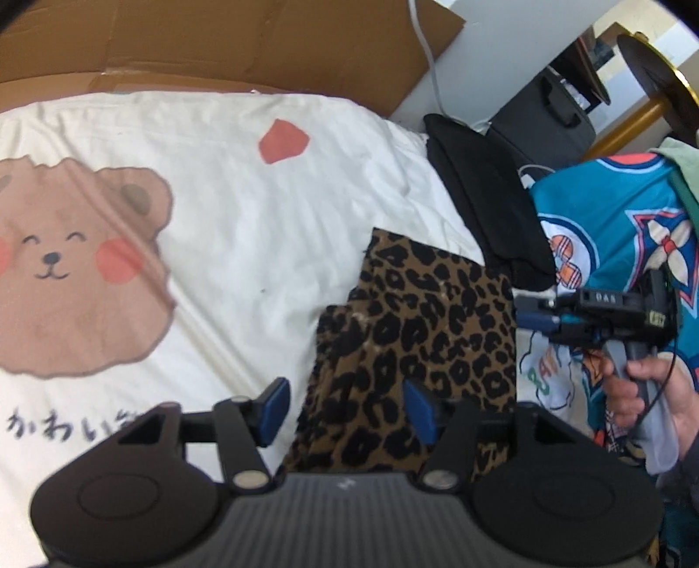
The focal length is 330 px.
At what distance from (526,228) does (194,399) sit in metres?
0.46

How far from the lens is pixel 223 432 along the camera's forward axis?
78mm

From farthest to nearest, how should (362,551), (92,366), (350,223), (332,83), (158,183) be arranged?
(332,83)
(350,223)
(158,183)
(92,366)
(362,551)

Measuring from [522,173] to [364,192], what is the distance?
0.61 metres

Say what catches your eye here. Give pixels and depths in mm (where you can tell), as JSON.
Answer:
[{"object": "black clothes", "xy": [489, 210], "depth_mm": 383}, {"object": "leopard cloth", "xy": [419, 332]}]

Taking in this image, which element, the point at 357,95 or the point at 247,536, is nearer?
the point at 247,536

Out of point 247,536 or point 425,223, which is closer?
point 247,536

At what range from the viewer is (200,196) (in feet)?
0.72

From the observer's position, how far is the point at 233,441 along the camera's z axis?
0.241 ft

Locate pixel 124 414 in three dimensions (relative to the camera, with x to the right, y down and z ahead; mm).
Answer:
(-122, 58, 140)

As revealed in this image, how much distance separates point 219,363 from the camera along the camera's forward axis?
7.05 inches

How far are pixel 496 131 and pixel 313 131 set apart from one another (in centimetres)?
57.6

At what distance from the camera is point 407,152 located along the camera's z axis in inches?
15.07

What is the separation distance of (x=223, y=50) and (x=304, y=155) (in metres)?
0.20

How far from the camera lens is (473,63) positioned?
347 millimetres

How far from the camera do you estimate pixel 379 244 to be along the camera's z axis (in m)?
0.26

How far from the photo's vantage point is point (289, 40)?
0.29m

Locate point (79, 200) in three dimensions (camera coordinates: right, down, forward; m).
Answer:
(-0.193, -0.079, 0.163)
